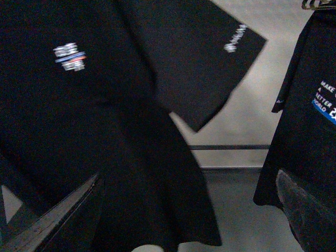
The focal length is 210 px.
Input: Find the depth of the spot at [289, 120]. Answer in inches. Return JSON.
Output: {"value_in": 28.4}
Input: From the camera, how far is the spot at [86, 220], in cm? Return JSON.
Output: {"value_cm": 8.2}
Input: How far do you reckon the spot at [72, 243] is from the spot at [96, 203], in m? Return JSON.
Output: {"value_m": 0.019}
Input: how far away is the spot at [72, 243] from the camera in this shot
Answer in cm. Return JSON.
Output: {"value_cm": 7.3}
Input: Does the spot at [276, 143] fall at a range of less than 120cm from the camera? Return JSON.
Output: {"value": true}
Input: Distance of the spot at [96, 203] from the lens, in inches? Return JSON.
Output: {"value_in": 3.5}
